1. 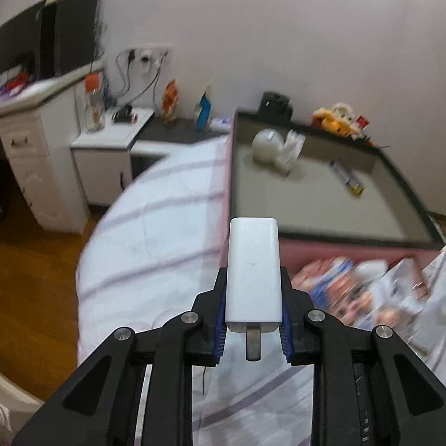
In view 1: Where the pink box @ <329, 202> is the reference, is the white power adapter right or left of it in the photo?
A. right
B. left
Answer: B
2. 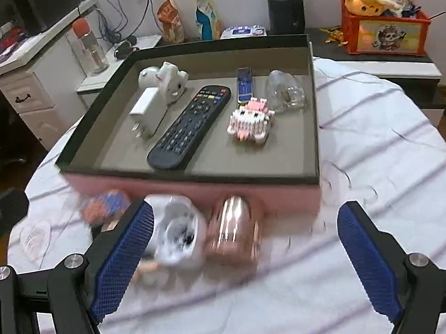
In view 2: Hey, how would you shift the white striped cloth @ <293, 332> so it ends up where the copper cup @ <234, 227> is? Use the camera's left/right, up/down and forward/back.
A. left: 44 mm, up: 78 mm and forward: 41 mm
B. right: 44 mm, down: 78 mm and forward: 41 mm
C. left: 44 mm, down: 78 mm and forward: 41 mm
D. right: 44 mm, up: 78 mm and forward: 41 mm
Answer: A
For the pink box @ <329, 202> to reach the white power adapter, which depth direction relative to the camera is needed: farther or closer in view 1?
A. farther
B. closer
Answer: B
